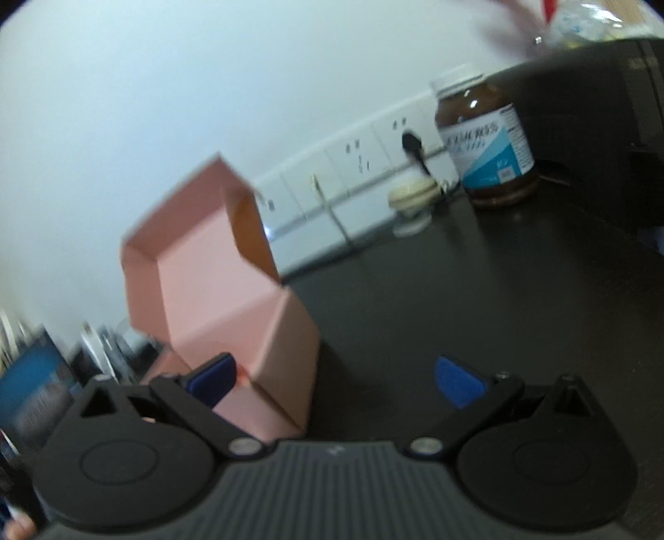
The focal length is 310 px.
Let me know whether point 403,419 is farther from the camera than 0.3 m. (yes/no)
No.
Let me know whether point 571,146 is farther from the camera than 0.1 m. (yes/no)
Yes.
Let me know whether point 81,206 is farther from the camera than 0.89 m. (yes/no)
No.
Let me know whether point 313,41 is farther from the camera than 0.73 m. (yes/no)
No.
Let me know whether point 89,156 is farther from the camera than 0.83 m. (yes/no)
No.
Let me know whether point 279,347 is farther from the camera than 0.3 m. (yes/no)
No.
